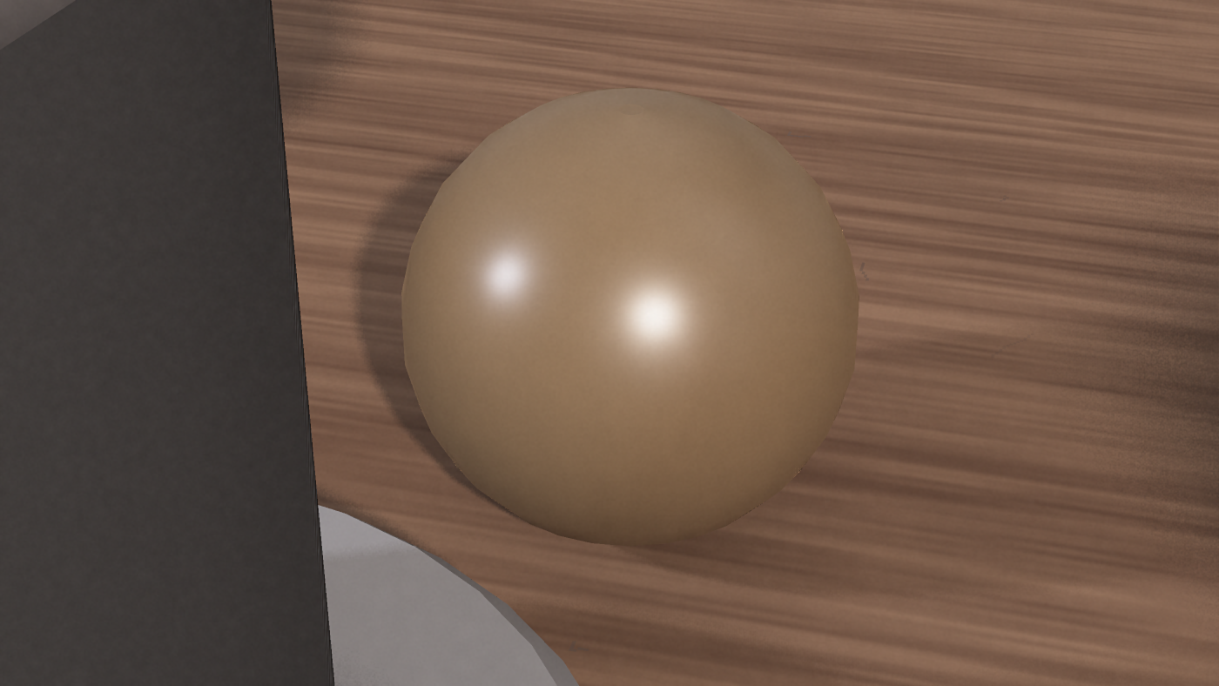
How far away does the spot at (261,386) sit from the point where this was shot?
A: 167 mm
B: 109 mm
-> A
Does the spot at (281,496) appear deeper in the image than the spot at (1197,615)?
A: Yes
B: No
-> B
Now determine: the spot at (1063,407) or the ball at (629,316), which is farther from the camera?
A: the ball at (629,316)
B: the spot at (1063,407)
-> B
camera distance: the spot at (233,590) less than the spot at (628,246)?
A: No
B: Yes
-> B
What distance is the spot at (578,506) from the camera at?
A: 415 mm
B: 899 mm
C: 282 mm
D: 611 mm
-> C
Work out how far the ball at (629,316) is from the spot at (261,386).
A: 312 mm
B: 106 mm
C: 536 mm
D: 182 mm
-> B
